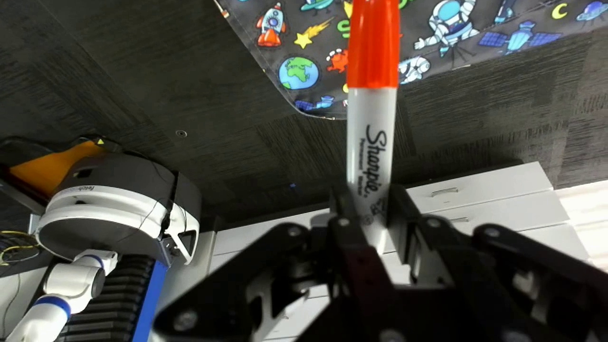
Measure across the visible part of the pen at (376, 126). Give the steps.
Actual size ≈ 2.1 cm
Edge pixels: (347, 125), (395, 127)
Size in the image = √((395 − 347)² + (127 − 125)²) = 48 px
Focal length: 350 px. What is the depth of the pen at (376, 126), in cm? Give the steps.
Distance from the camera = focal length × actual size / size in the image = 350 × 2.1 / 48 = 15.3 cm
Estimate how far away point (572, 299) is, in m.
0.10
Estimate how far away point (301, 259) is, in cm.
11.6
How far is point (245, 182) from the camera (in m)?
1.84
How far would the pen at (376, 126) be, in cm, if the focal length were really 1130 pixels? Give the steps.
Distance from the camera = focal length × actual size / size in the image = 1130 × 2.1 / 48 = 49.4 cm
